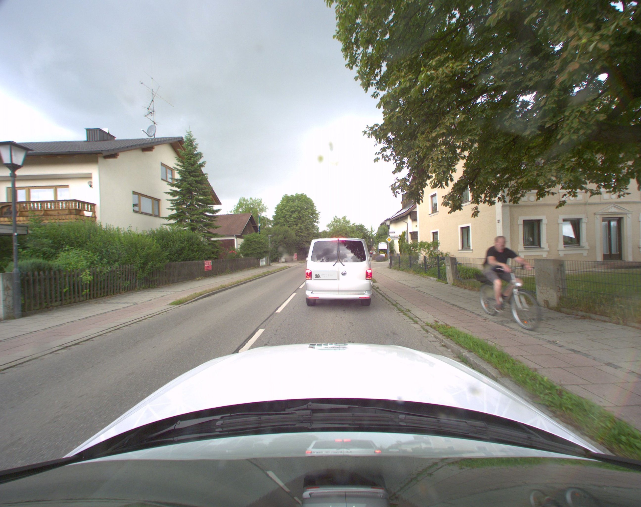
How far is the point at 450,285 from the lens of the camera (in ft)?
31.5

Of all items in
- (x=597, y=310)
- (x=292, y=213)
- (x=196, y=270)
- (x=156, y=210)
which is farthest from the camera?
(x=292, y=213)

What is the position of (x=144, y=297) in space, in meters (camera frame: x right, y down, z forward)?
(-6.31, 1.57, 8.36)

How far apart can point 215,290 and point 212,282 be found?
337 cm

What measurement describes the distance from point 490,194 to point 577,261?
27.0 feet

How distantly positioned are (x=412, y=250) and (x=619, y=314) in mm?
13110

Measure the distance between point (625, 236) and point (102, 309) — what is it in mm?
21742

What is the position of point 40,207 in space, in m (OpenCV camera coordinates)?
(-14.00, -2.18, 11.81)

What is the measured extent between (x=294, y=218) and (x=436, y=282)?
4074cm

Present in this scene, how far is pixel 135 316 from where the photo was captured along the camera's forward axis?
6085mm

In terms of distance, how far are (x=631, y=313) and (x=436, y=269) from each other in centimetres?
799

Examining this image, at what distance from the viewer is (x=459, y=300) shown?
6876 millimetres

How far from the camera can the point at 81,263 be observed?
760 cm

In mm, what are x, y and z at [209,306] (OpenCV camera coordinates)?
(-3505, 1608, 7251)

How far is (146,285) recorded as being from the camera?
10.1 meters

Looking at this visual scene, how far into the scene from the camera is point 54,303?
670cm

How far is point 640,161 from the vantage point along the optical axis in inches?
157

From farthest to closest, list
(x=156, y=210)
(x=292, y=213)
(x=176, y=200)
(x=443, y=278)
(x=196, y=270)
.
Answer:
(x=292, y=213) → (x=156, y=210) → (x=176, y=200) → (x=196, y=270) → (x=443, y=278)

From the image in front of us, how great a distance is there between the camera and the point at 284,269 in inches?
918

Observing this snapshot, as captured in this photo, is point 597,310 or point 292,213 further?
point 292,213

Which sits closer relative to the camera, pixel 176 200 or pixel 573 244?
pixel 573 244

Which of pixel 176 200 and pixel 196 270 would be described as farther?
pixel 176 200

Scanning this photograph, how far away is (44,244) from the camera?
385 inches
